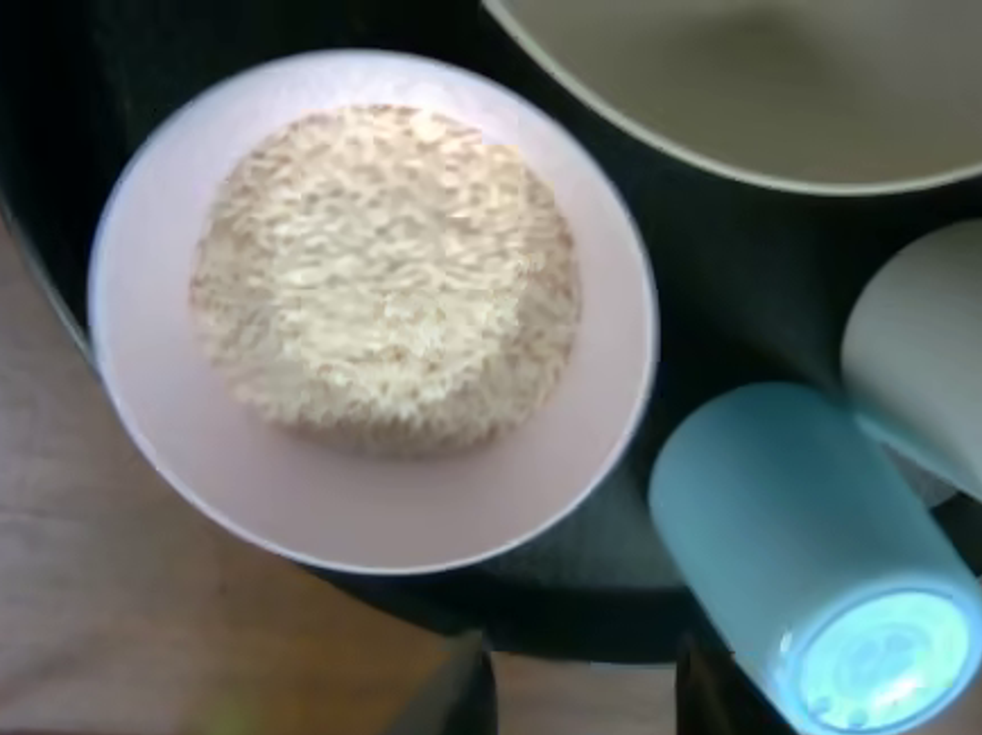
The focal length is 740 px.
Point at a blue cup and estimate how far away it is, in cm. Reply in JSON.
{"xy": [817, 564], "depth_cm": 17.4}
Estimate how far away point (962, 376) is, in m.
0.19
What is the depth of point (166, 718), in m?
0.25
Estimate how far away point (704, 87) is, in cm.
17.4
